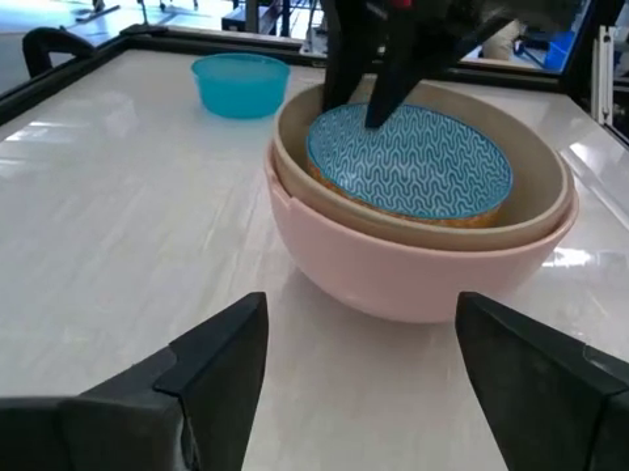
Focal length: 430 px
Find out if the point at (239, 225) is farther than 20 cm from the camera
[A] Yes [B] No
A
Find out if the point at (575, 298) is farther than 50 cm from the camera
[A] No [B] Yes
A
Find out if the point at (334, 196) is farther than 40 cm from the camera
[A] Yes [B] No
B
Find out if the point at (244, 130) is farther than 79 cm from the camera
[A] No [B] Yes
A
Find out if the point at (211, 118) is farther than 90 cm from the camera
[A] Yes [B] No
B
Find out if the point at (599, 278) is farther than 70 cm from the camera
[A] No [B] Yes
A
